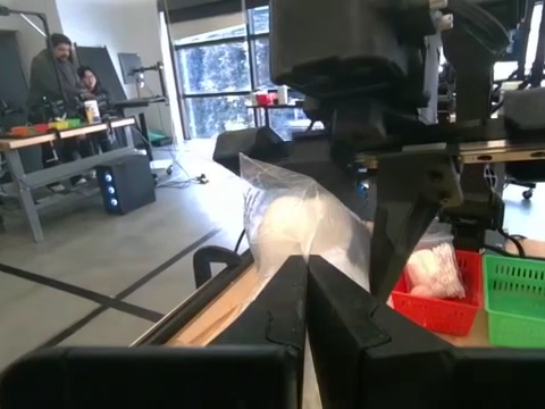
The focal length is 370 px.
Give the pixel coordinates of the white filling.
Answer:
[296, 216]

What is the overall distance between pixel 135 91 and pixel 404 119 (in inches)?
207.33

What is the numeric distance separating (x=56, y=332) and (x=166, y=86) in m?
3.91

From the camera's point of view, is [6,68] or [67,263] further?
[6,68]

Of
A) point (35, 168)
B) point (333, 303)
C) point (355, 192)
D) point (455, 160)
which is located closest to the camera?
point (333, 303)

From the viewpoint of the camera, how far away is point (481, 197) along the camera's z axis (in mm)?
527

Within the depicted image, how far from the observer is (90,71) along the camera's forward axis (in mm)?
3789

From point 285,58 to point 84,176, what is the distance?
4.60 meters

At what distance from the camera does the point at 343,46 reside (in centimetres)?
13.0

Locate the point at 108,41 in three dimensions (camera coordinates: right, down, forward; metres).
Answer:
(-2.127, -2.113, 4.771)

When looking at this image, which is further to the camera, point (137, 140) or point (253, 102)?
point (253, 102)

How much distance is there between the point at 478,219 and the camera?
1.852ft

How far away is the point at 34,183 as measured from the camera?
3086 millimetres

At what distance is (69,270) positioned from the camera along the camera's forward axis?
104.27 inches

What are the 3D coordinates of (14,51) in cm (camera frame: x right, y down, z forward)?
(-254.3, -150.4, 361.9)

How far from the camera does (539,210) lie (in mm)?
2771

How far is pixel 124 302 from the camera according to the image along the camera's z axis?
7.234 ft

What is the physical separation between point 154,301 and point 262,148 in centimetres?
219.3
